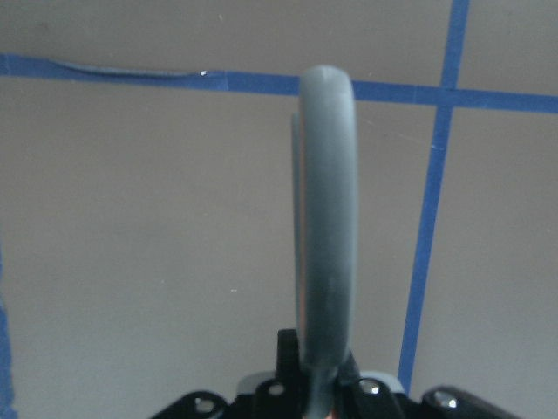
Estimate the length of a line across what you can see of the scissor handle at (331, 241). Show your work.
True span ≈ 1.6 cm
Opposite edges: (296, 242), (357, 241)
Span in the image = √((357 - 296)² + (242 - 241)²) = 61 px
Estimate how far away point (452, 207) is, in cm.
24.0
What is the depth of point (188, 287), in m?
0.228
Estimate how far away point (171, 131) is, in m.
0.208
